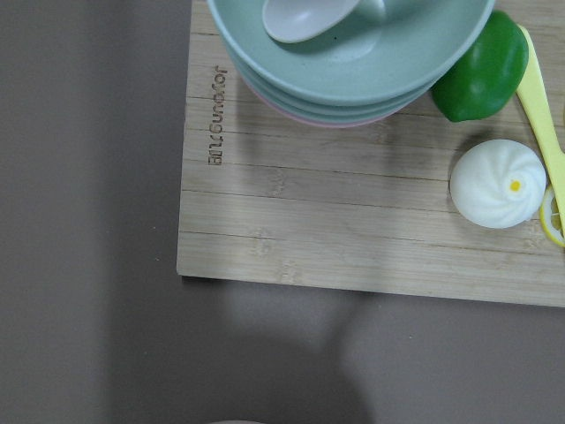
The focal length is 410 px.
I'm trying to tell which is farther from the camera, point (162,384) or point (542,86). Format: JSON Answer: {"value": "point (162,384)"}
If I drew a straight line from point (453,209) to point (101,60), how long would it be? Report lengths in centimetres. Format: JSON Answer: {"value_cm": 28}
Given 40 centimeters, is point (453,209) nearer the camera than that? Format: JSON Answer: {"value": true}
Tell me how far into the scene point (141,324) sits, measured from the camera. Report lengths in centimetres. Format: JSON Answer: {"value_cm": 32}
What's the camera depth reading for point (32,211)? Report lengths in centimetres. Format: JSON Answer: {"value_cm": 32}
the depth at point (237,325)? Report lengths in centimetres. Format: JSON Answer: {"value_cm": 32}
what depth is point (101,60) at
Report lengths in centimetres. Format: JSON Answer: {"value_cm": 30}
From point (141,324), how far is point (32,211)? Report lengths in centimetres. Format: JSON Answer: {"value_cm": 12}
